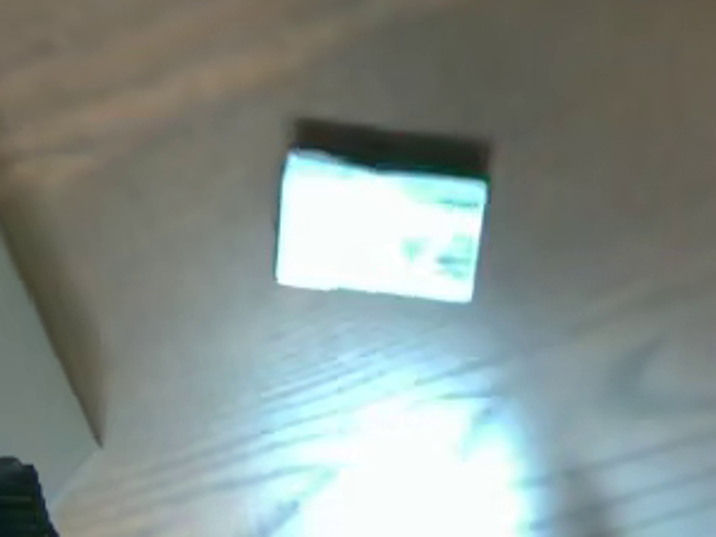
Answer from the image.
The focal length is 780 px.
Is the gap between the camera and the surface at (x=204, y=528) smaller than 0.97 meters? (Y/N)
Y.
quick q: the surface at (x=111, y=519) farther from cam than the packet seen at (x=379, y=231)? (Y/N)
Y.
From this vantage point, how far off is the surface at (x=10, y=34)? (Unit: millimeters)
349 millimeters.
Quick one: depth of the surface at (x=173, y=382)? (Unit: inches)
15.1 inches.
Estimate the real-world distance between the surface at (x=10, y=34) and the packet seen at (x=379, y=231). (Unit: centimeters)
18.6 centimeters.
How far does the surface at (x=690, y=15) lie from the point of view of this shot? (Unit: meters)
0.319 meters.
